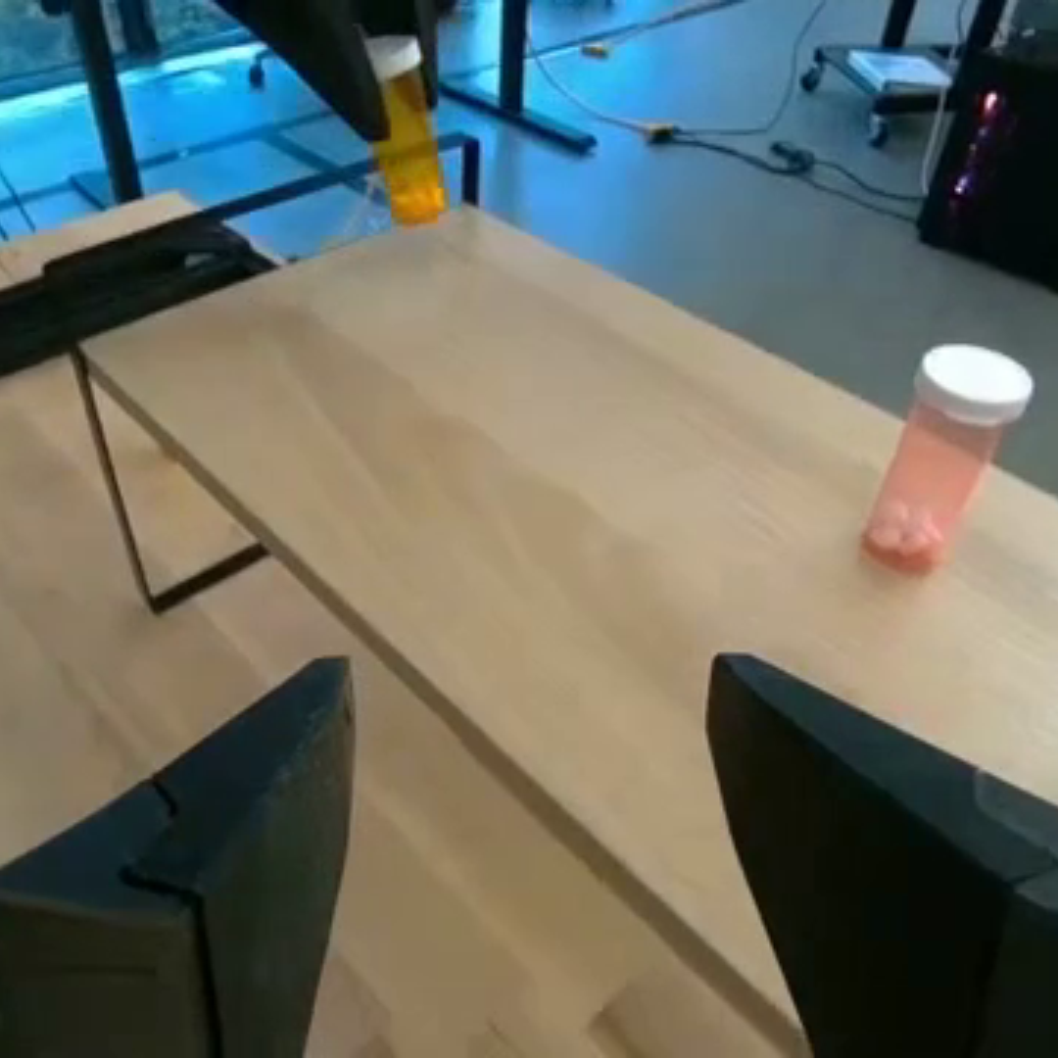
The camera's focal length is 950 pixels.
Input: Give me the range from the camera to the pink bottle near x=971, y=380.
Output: Roughly 23.9 centimetres from the viewpoint.
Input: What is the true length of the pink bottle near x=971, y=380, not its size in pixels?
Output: Estimated 6.5 centimetres.
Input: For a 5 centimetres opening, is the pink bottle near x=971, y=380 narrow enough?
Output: Yes.
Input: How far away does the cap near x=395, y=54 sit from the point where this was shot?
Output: Maybe 35.1 centimetres.
